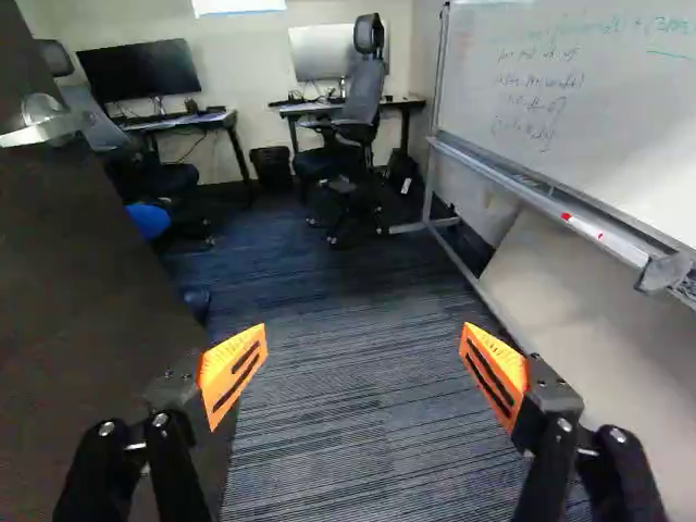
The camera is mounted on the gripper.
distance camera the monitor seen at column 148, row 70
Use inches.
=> The monitor seen at column 148, row 70 sits about 78.7 inches away.
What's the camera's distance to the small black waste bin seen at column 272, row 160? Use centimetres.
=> The depth is 251.7 centimetres.
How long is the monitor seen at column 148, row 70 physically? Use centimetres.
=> Around 81.4 centimetres long.
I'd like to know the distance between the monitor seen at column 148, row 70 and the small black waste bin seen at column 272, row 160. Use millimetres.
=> ~1103 millimetres
